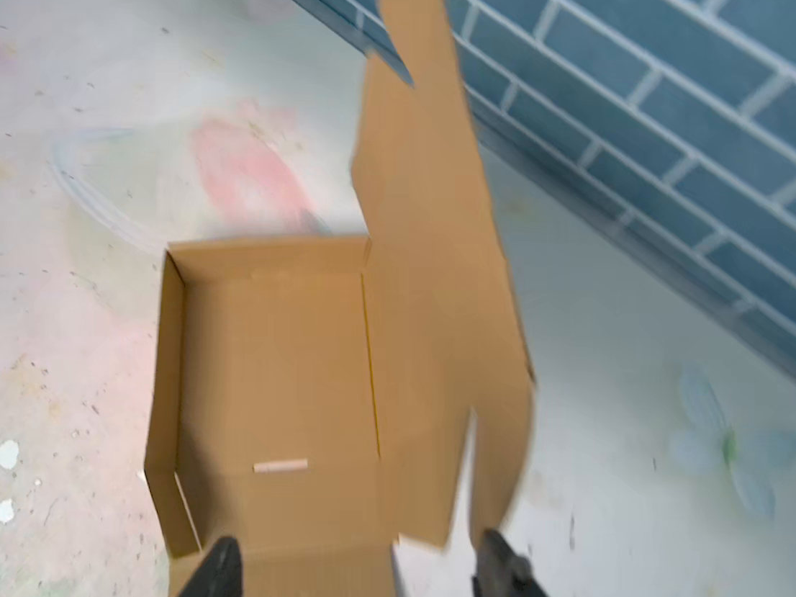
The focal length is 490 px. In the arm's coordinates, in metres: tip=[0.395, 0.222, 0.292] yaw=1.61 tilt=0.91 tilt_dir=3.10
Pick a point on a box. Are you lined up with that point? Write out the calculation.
Box: pixel (337, 349)
Spot straight below the gripper: (310, 535)
Offset right in the picture ≈ 0.018 m
Offset up in the picture ≈ 0.127 m
Picture right, in the arm's axes = (cos(yaw), sin(yaw)) = (cos(1.61), sin(1.61)) = (-0.039, 0.999)
Picture up, in the arm's axes = (-sin(yaw), cos(yaw)) = (-0.999, -0.039)
Move = offset right * picture right + offset up * picture up = 0.018 * (-0.039, 0.999) + 0.127 * (-0.999, -0.039) = (-0.128, 0.013) m
Target = tip + move = (0.395, 0.222) + (-0.128, 0.013) = (0.267, 0.235) m
Length of the move = sqrt((-0.128)^2 + 0.013^2) = 0.129 m
Lined up (within 0.02 m)? 0.129 >= 0.02, so no
